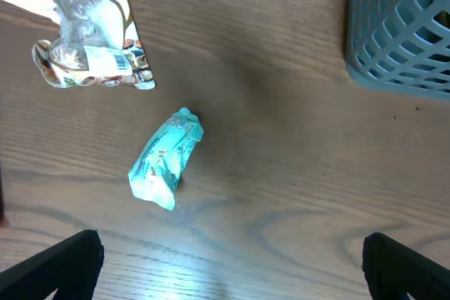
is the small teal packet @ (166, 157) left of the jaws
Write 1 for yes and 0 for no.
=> 1
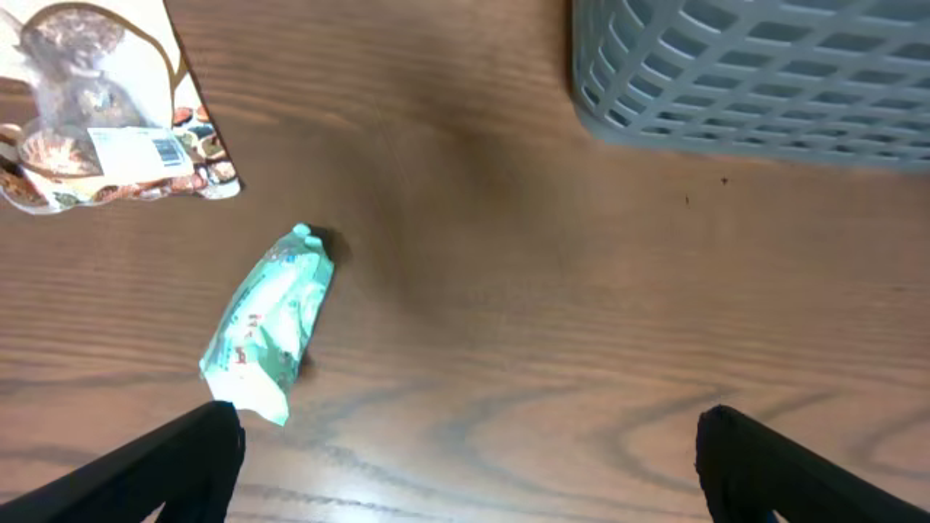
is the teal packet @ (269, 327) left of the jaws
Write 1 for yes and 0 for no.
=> 1
